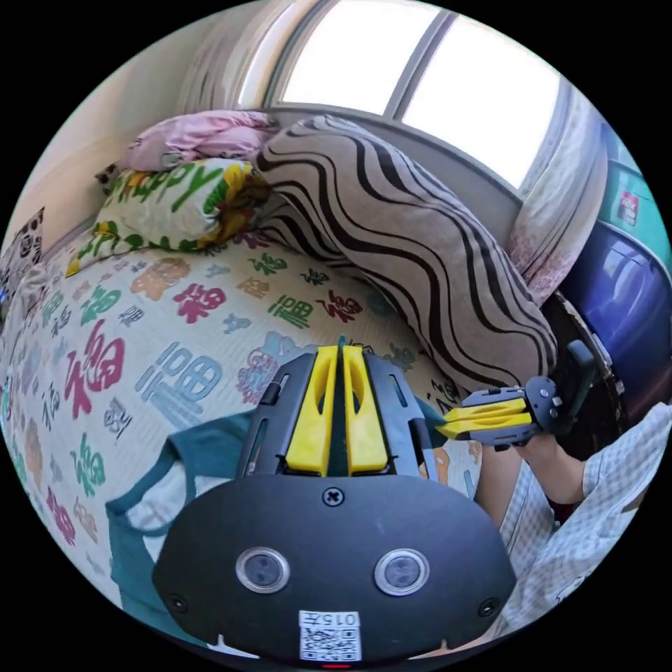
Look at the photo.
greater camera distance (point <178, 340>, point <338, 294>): point <338, 294>
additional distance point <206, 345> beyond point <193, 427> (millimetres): 97
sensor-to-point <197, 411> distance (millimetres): 257
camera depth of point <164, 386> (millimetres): 256
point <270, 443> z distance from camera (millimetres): 65
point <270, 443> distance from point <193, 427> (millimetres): 276
